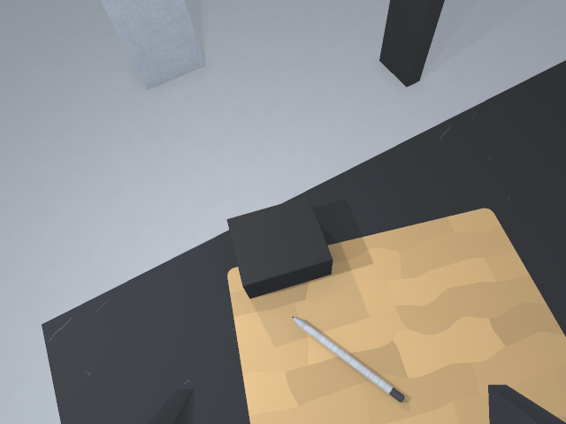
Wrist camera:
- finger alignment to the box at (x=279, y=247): left 2.5cm, then up 3.7cm
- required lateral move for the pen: right
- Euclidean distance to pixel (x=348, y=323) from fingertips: 31.6cm
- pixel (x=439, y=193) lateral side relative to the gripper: right
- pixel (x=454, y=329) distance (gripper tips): 34.5cm
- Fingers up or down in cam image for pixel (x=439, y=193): up
